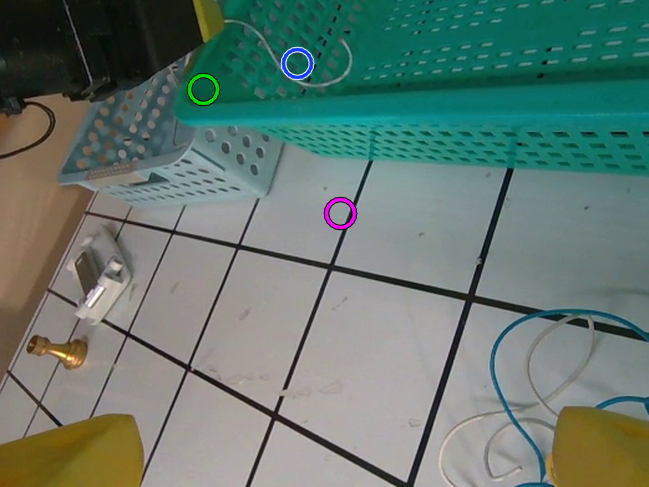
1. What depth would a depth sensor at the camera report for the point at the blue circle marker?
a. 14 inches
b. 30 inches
a
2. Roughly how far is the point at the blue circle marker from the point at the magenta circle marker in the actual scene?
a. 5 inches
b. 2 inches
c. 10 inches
a
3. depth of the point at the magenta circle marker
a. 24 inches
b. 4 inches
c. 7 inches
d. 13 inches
d
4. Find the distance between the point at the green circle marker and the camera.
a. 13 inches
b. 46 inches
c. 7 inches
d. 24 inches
a
